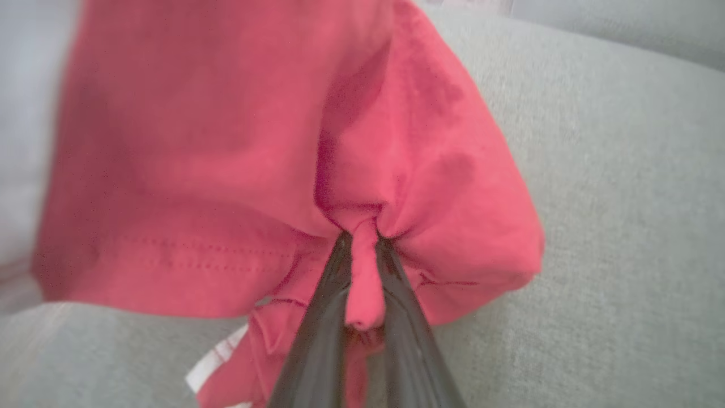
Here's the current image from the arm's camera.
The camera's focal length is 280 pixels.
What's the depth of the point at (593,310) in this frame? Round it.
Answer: 11 cm.
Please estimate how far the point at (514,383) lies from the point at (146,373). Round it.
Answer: 14 cm.
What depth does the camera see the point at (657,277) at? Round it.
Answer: 11 cm.
